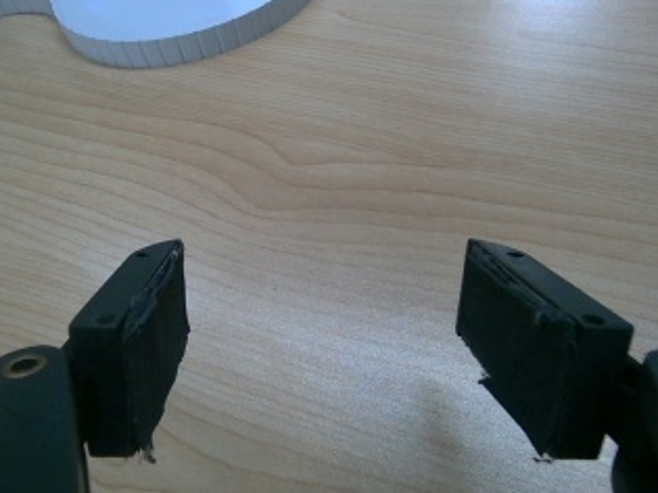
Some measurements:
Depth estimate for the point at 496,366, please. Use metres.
I'd estimate 0.091 m.
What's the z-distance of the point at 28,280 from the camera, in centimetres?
Approximately 16.3 cm.
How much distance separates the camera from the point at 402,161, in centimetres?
The camera is 18.1 cm from the point at 402,161.
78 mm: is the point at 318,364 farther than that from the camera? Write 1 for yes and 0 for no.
1
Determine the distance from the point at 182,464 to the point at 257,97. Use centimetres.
Around 15.7 cm, point to point.
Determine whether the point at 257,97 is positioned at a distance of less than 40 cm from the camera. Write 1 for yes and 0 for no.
1
